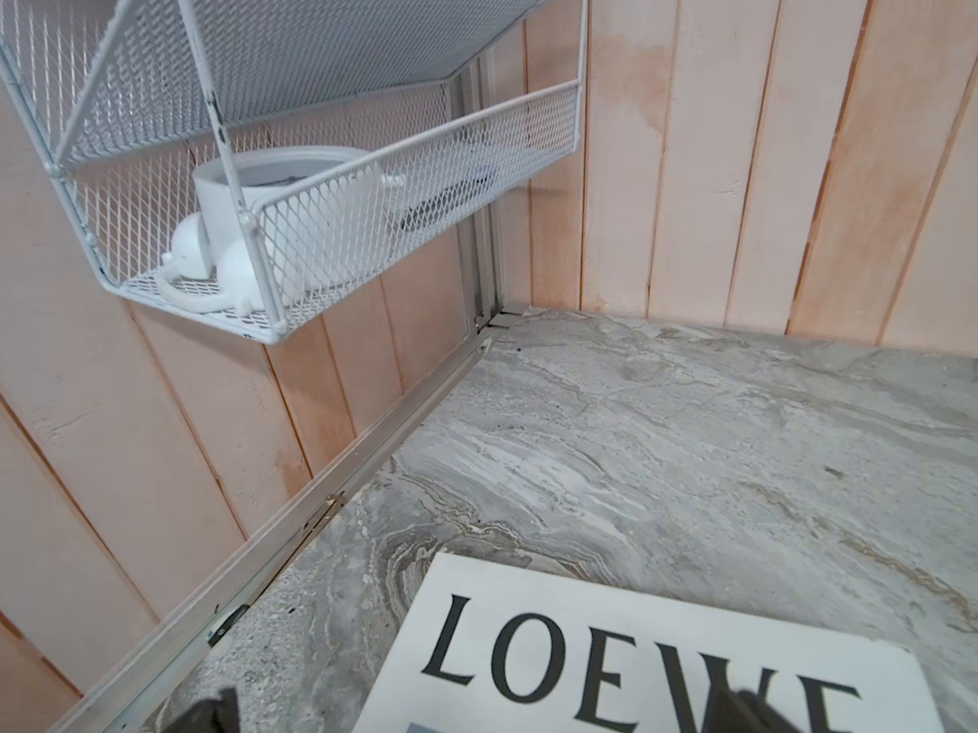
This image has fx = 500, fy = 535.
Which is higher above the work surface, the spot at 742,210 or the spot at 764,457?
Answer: It's the spot at 742,210.
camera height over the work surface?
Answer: It's 20.9 cm up.
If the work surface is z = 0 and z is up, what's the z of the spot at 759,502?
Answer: It's 0.0 cm up.
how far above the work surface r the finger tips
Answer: The drop is 11.2 cm.
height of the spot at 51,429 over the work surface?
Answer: It's 8.2 cm up.
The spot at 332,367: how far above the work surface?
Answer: Its height is 1.9 cm.
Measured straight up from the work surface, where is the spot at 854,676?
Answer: Its height is 4.4 cm.
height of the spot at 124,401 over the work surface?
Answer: It's 7.5 cm up.
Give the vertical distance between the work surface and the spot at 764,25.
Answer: Its height is 18.0 cm.
